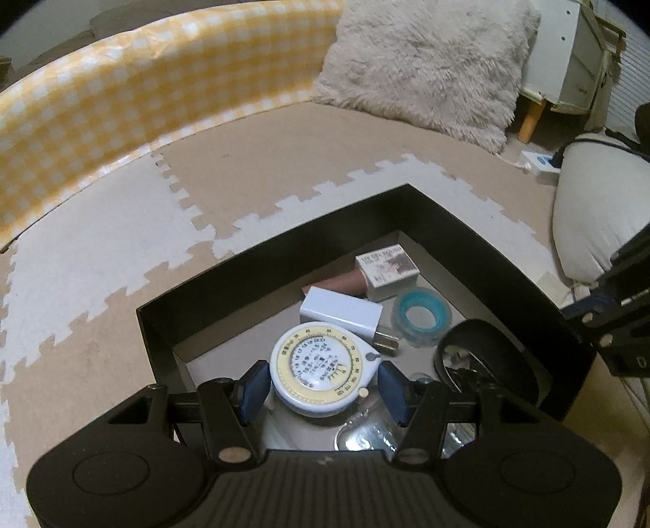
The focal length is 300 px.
From the viewpoint of this photo, the black mouse at x=484, y=362 is 6.3 inches away.
In this photo, of the yellow checked barrier at x=122, y=89 and the black box at x=406, y=203, the one closer to the camera is the black box.
Looking through the camera, the blue tape roll at x=421, y=315 is about 8.3 inches away.
